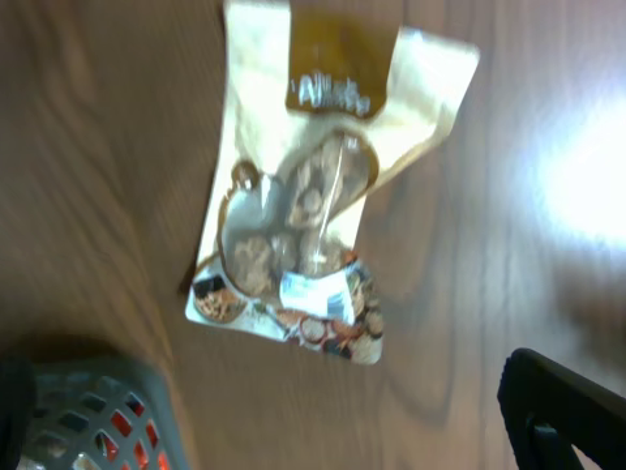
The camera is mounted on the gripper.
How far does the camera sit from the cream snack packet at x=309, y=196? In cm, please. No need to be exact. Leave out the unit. 28
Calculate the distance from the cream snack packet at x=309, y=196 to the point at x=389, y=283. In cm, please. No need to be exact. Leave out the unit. 9
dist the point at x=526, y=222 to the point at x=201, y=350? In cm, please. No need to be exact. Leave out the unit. 27
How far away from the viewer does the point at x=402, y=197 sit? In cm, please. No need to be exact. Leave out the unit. 30
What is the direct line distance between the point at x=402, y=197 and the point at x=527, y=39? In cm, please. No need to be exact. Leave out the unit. 12
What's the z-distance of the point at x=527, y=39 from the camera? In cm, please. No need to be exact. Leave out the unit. 27
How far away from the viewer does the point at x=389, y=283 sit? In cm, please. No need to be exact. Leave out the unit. 32
